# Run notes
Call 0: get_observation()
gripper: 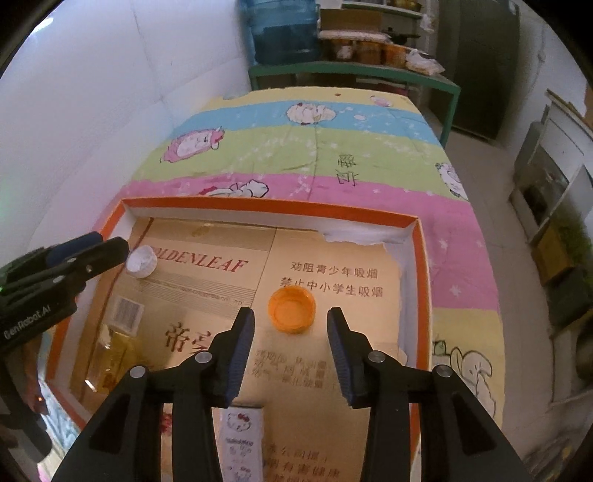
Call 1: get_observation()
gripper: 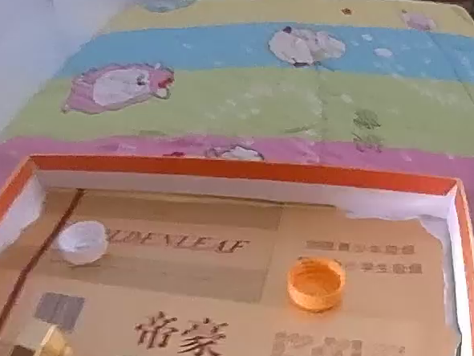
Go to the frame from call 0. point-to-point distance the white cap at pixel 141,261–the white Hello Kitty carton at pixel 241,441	17 cm
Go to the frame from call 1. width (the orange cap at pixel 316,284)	3 cm
